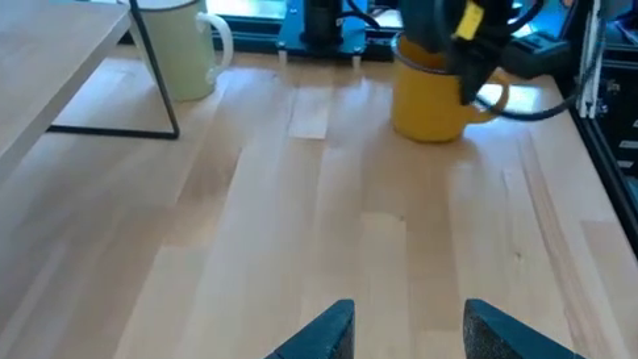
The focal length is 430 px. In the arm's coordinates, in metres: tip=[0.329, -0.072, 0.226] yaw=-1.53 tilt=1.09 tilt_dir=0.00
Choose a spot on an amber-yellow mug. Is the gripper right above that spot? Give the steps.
Amber-yellow mug: pixel (433, 96)
Going straight down, the gripper lands: below the picture
Error right in the picture ≈ 0.073 m
Error up in the picture ≈ 0.383 m
Picture right, in the arm's axes = (cos(yaw), sin(yaw)) = (cos(-1.53), sin(-1.53)) = (0.041, -0.999)
Picture up, in the arm's axes = (-sin(yaw), cos(yaw)) = (0.999, 0.041)
Move = error right × picture right + error up × picture up = 0.073 × (0.041, -0.999) + 0.383 × (0.999, 0.041) = (0.386, -0.057) m
Target = tip + move = (0.329, -0.072) + (0.386, -0.057) = (0.715, -0.129) m
Distance to move = √(0.386² + (-0.057)²) = 0.390 m
Lined up (within 0.02 m)? 0.390 ≥ 0.02, so no
